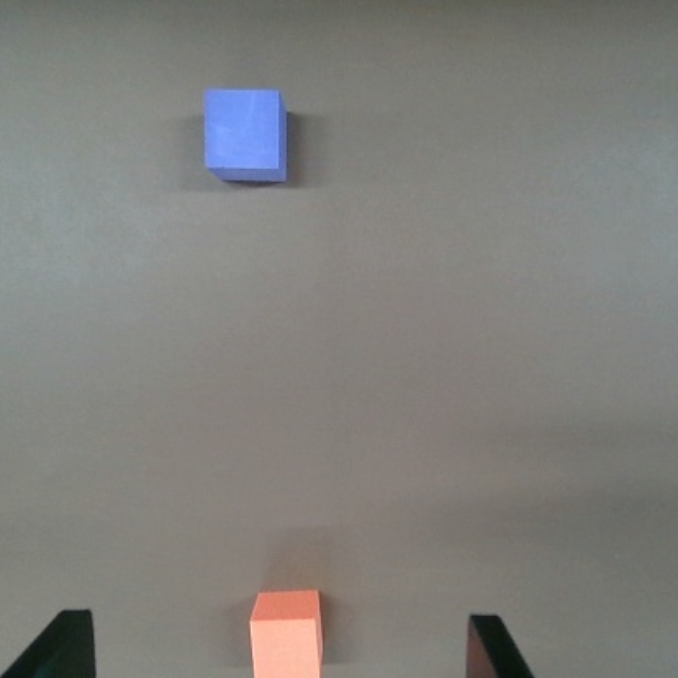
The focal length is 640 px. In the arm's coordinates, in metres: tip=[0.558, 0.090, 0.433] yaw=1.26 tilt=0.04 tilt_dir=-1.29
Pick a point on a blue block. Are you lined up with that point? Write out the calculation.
Blue block: at (246, 122)
Going straight down, the gripper lands at: (328, 394)
Offset right in the image ~ -0.060 m
Offset up in the image ~ 0.226 m
Image right, in the arm's axes = (cos(yaw), sin(yaw)) = (cos(1.26), sin(1.26)) = (0.306, 0.952)
Image up, in the arm's axes = (-sin(yaw), cos(yaw)) = (-0.952, 0.306)
Move = offset right * image right + offset up * image up = -0.060 * (0.306, 0.952) + 0.226 * (-0.952, 0.306) = (-0.234, 0.012) m
Target = tip + move = (0.558, 0.090) + (-0.234, 0.012) = (0.324, 0.102) m
Distance to move = sqrt((-0.234)**2 + 0.012**2) = 0.234 m
Lined up (within 0.02 m)? 0.234 >= 0.02, so no
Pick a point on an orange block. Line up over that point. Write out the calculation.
Orange block: at (285, 618)
Going straight down, the gripper lands at: (328, 394)
Offset right in the image ~ -0.041 m
Offset up in the image ~ -0.201 m
Image right, in the arm's axes = (cos(yaw), sin(yaw)) = (cos(1.26), sin(1.26)) = (0.306, 0.952)
Image up, in the arm's axes = (-sin(yaw), cos(yaw)) = (-0.952, 0.306)
Move = offset right * image right + offset up * image up = -0.041 * (0.306, 0.952) + (-0.201) * (-0.952, 0.306) = (0.179, -0.101) m
Target = tip + move = (0.558, 0.090) + (0.179, -0.101) = (0.737, -0.011) m
Distance to move = sqrt(0.179**2 + (-0.101)**2) = 0.206 m
Lined up before the move (within 0.02 m)? 0.206 >= 0.02, so no
